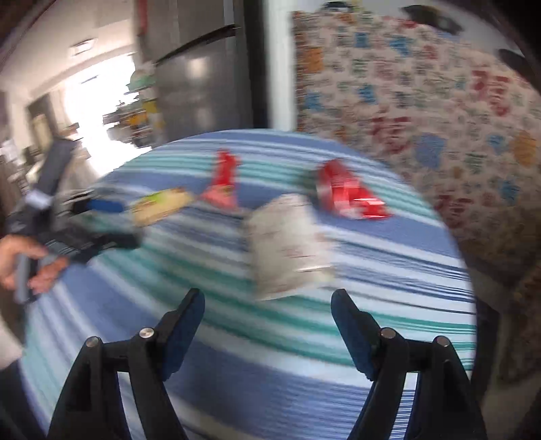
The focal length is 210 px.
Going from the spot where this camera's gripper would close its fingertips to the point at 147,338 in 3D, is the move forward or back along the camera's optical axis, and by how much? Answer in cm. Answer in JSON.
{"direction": "back", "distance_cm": 6.4}

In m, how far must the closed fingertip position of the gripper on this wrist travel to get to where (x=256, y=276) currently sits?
0.04

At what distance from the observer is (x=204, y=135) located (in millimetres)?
436

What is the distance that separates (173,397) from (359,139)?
0.64 meters

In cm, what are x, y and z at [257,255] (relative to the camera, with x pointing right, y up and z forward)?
(-0.8, -1.9, 17.8)

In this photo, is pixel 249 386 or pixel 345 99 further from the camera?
pixel 345 99

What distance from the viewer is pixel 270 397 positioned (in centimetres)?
10.9

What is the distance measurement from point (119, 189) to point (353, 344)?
396mm

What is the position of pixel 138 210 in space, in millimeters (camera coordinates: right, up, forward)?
(-156, 28, 216)

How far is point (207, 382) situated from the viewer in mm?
115

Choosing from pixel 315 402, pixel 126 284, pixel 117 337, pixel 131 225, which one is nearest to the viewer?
pixel 315 402

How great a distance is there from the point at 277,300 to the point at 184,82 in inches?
40.95

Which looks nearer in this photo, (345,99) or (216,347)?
(216,347)

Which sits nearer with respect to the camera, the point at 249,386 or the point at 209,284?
the point at 249,386

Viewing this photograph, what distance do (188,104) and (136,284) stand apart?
973 mm

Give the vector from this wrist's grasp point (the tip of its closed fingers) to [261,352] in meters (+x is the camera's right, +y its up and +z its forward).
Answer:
(-0.005, -0.049, 0.004)

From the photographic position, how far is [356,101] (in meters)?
0.43

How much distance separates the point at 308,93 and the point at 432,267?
55.9 centimetres

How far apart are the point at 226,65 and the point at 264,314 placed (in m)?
0.78

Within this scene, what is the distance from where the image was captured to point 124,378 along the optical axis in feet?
0.35

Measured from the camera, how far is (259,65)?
0.48 metres

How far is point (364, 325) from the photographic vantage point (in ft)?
0.25

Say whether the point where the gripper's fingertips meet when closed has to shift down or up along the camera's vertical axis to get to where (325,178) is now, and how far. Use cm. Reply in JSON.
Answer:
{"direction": "up", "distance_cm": 9.3}

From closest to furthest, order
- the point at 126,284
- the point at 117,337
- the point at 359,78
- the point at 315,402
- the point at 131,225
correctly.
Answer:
the point at 315,402 → the point at 117,337 → the point at 126,284 → the point at 131,225 → the point at 359,78

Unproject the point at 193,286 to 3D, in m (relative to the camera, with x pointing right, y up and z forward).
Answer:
(-0.065, -0.047, 0.171)

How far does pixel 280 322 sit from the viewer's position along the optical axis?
149mm

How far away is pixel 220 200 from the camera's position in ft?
0.75
